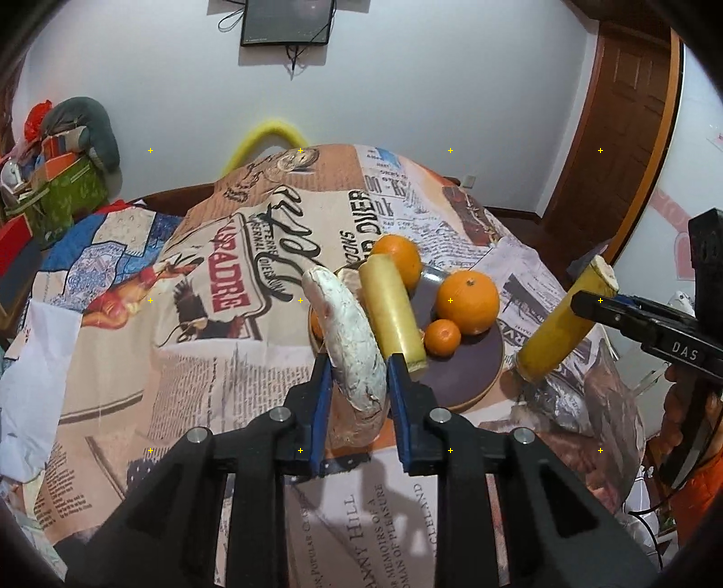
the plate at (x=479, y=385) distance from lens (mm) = 219
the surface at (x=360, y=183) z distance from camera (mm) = 512
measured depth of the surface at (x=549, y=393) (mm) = 225
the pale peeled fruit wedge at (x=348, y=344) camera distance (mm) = 107
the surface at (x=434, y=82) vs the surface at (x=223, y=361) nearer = surface at (x=223, y=361)
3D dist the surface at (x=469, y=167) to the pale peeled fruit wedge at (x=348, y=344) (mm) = 1872
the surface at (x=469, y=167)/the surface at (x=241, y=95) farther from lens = surface at (x=469, y=167)
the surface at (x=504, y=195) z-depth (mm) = 1858
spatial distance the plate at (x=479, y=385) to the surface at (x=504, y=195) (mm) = 2087
